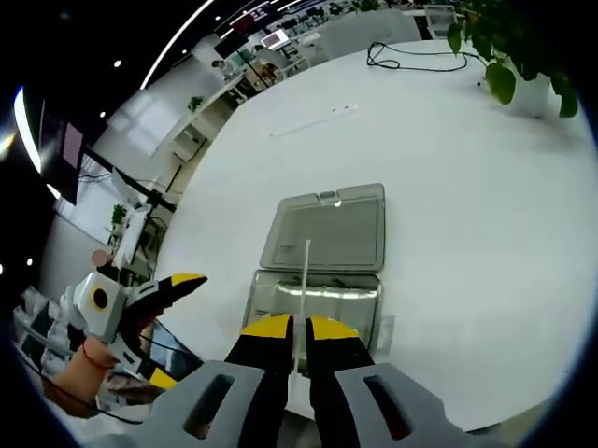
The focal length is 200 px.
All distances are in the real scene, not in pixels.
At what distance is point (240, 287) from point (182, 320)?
217 mm

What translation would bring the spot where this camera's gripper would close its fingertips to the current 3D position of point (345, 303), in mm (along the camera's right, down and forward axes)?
(50, 27, 93)

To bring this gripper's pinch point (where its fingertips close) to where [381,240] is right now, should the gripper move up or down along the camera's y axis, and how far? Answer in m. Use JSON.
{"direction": "up", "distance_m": 0.049}

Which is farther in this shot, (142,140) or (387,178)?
(142,140)

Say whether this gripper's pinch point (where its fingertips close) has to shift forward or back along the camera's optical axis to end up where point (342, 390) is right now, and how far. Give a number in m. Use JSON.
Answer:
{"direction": "back", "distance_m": 0.077}

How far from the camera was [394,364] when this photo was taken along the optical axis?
0.155 m

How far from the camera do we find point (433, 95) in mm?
281

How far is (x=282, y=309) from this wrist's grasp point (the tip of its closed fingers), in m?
0.144

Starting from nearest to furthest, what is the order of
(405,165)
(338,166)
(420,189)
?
(420,189), (405,165), (338,166)

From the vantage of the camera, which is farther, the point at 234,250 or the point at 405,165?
the point at 234,250

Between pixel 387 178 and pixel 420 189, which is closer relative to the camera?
pixel 420 189

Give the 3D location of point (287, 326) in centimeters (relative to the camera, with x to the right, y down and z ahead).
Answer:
(-0.7, 5.2, 9.7)

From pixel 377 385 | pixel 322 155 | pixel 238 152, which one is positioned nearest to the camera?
pixel 377 385

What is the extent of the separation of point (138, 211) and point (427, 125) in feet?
3.753

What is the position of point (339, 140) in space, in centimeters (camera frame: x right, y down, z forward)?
(7.9, -17.5, 35.9)

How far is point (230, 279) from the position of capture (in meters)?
0.342

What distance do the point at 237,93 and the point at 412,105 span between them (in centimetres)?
410.8

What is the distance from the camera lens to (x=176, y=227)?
24.70 inches

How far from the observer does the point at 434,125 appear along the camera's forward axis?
25.2 centimetres

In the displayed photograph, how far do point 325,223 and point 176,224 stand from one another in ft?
2.056

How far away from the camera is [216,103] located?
10.244 feet

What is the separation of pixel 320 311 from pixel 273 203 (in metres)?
0.220

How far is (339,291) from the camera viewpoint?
22.9 centimetres

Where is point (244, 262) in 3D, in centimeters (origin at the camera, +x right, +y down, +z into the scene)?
(-9.9, 6.1, 34.3)

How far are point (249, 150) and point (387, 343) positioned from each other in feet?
1.903

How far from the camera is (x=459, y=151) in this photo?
0.211 meters

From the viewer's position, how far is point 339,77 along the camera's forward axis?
1.713 ft
